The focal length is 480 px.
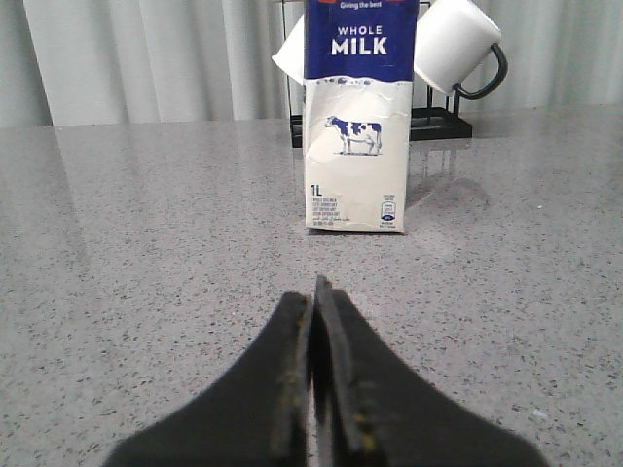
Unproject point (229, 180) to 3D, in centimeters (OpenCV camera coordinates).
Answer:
(-8.5, -3.2, 48.9)

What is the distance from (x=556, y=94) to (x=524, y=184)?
1.325 feet

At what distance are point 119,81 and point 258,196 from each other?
0.44 m

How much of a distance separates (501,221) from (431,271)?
0.10 m

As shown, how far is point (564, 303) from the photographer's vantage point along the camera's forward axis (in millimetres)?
265

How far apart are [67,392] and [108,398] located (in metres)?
0.02

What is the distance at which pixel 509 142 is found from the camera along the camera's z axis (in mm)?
571

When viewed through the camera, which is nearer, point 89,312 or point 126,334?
point 126,334

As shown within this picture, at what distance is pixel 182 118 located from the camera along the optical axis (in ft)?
2.51

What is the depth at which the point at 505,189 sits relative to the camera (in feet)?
1.41

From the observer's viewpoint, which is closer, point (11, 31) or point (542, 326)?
point (542, 326)

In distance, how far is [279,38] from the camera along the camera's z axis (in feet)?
2.39

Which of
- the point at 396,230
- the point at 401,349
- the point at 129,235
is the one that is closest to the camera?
the point at 401,349

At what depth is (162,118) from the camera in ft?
2.50

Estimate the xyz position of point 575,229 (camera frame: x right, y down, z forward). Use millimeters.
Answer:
(190, 12, 348)

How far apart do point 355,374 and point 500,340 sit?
7.31 inches

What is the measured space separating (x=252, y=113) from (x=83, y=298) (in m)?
0.51

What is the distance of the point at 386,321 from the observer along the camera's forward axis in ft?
0.84

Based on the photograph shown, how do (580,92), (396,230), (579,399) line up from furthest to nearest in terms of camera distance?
(580,92) > (396,230) > (579,399)

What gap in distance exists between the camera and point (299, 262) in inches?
12.68

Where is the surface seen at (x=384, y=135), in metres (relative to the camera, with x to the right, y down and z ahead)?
(0.048, -0.051, 0.322)

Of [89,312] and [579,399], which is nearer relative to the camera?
[579,399]

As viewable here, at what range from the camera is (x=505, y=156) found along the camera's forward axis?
522mm
